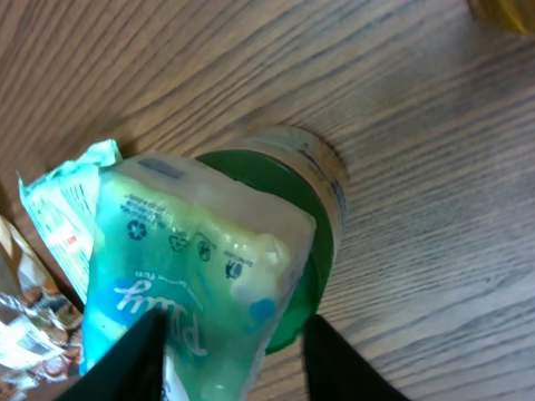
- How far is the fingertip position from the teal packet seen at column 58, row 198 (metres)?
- approximately 0.155 metres
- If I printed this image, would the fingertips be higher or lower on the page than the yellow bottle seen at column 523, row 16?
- lower
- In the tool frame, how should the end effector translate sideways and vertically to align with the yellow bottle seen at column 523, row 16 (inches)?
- right: 3.3 inches; up: 3.0 inches
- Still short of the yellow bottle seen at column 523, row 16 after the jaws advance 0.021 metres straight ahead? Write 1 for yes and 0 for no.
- 1
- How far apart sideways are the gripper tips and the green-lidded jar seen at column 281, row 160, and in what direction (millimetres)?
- right: 12 millimetres
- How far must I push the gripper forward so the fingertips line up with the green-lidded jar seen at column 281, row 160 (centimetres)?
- approximately 3.6 centimetres
